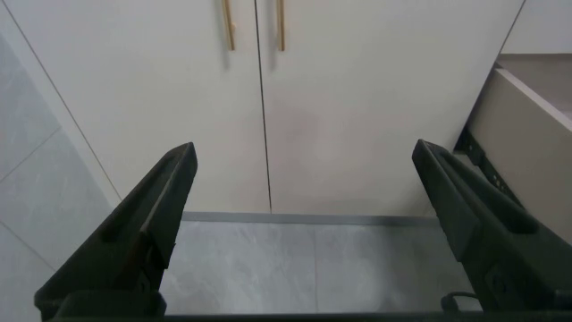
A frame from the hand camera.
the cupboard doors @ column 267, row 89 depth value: 50.9 centimetres
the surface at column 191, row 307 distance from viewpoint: 69.1 centimetres
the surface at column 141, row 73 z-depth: 49.6 centimetres
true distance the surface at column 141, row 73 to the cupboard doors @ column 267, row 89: 21.4 centimetres
